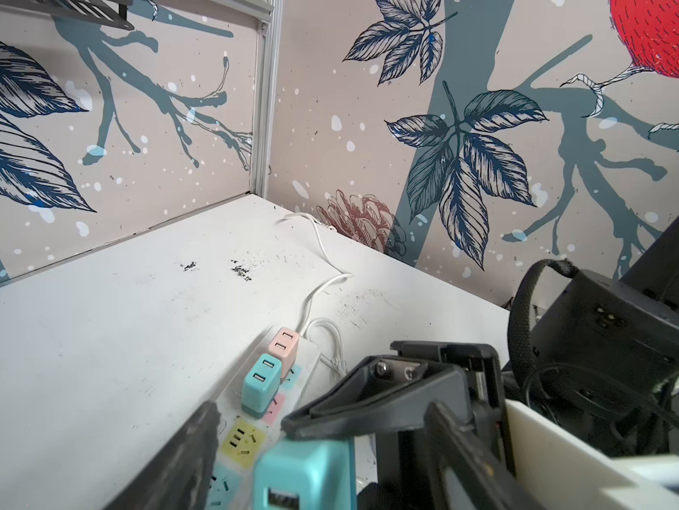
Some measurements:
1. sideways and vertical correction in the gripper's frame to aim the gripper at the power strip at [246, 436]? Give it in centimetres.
Move 7.1 cm to the left and 19.7 cm down.
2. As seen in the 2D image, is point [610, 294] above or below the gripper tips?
Point [610, 294] appears above the gripper tips in the 2D image.
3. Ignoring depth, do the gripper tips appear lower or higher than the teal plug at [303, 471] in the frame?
The gripper tips are higher in the frame.
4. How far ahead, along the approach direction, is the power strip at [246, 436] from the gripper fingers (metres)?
Something like 0.117 m.
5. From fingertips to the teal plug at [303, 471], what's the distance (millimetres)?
The gap is 17 mm.
